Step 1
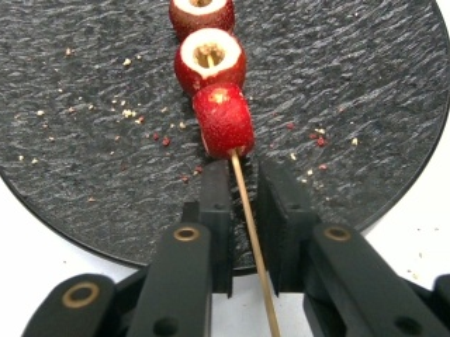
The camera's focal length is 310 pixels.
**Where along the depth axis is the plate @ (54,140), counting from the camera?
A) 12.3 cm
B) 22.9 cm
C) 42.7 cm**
A

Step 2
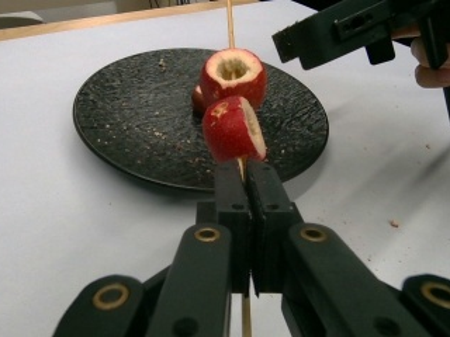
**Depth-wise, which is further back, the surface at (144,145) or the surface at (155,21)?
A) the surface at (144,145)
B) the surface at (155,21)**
B

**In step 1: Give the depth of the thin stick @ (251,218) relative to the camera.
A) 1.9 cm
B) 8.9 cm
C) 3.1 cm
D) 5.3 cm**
B

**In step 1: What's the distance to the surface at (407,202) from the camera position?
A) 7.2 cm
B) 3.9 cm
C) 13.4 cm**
C

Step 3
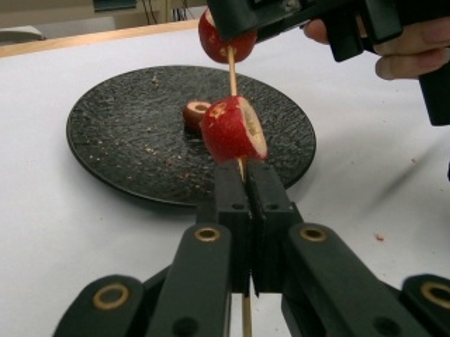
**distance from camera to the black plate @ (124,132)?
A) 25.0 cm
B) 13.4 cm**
A

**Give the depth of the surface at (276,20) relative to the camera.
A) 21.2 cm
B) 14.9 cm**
B

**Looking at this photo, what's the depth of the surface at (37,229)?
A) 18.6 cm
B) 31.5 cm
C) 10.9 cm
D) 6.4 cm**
A

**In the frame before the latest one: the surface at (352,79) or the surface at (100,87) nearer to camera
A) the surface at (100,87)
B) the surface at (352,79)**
A

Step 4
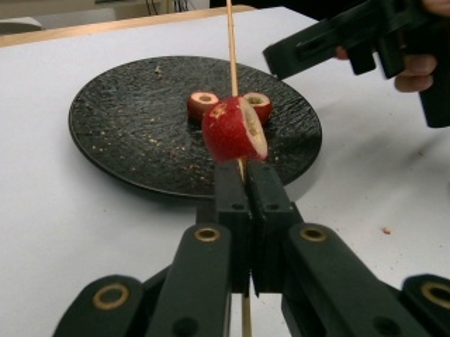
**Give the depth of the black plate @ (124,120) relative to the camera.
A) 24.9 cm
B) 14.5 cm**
A

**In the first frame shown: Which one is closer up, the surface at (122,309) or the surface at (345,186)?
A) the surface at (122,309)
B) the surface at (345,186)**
A

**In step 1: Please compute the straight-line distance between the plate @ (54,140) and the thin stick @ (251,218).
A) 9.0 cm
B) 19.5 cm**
A

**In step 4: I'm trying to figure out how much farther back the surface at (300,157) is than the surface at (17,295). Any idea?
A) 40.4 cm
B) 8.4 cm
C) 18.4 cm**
B

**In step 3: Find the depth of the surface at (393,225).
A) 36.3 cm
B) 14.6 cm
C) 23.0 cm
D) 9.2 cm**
C

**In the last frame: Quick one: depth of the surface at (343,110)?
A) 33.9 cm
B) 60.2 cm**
A

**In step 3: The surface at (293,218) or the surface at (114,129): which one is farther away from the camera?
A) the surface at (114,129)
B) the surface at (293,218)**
A

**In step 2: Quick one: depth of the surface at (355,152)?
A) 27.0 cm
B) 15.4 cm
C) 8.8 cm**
A

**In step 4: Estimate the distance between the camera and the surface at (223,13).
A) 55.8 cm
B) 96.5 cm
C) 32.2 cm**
A

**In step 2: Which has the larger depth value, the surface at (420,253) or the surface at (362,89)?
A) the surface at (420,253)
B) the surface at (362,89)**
B

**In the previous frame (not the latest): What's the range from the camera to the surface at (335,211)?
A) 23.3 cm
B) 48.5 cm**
A

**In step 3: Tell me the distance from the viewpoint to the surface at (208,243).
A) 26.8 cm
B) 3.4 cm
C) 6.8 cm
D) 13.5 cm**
C

